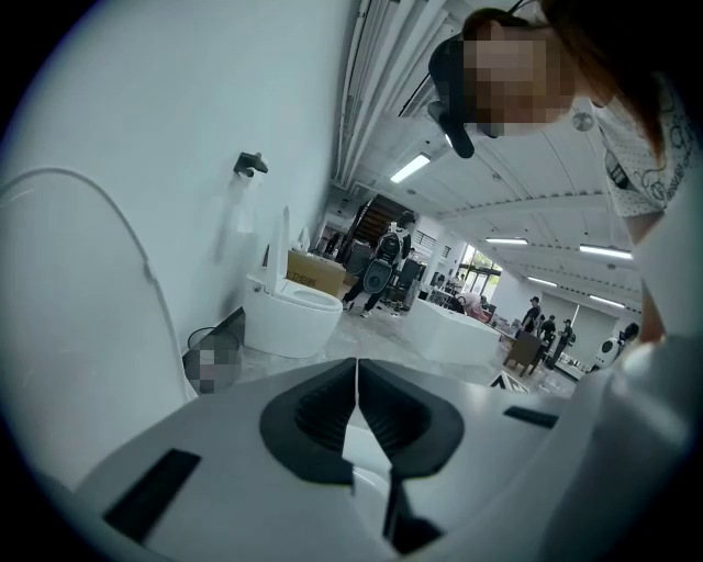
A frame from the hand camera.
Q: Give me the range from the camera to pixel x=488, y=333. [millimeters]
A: About 1818 mm from the camera.
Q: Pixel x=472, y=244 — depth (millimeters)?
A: Maybe 4055 mm.
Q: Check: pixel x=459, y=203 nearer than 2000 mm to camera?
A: No
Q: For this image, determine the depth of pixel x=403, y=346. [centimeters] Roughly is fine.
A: About 193 cm from the camera.
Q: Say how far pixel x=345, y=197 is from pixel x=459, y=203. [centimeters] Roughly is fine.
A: Best guess: 319 cm.
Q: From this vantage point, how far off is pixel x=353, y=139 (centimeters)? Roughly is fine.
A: It's roughly 200 cm from the lens.
